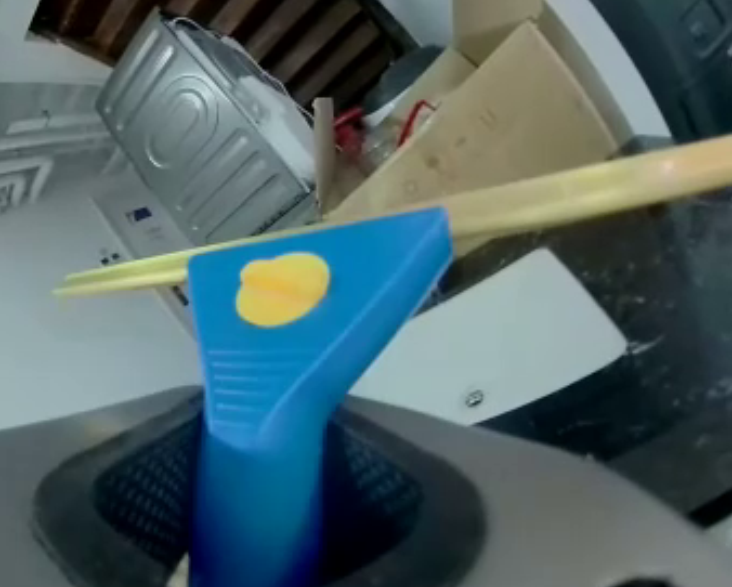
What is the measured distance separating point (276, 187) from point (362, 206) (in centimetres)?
39.8

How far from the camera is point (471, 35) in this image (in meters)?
0.705

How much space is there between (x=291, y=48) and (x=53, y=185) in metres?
2.179

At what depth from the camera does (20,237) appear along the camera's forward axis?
1.381 m

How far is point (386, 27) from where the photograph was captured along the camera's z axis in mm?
1817

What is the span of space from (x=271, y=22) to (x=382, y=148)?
148.5 cm

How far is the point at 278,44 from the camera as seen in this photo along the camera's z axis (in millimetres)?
1606

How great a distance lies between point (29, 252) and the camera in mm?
1419

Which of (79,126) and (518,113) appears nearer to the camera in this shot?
(518,113)

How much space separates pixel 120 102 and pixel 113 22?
0.820 meters

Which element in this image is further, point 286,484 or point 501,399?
point 501,399

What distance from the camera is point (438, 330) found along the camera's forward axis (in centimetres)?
56.3

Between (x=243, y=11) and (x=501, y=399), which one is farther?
(x=243, y=11)

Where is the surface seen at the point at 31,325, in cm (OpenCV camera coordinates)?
(-196.3, 31.0, 132.8)

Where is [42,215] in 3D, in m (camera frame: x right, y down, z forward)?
(-2.318, -0.487, 1.564)

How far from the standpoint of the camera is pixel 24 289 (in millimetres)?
1341

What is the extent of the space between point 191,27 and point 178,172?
0.551 m

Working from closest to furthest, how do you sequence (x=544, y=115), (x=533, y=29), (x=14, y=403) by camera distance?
(x=533, y=29)
(x=544, y=115)
(x=14, y=403)

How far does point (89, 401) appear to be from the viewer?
5.023 ft

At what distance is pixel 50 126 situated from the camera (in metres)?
1.197

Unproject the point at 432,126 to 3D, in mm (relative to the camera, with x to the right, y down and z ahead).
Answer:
(125, -276, 529)

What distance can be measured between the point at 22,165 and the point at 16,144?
0.223 m

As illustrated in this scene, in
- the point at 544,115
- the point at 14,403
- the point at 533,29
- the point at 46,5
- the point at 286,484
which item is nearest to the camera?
the point at 286,484
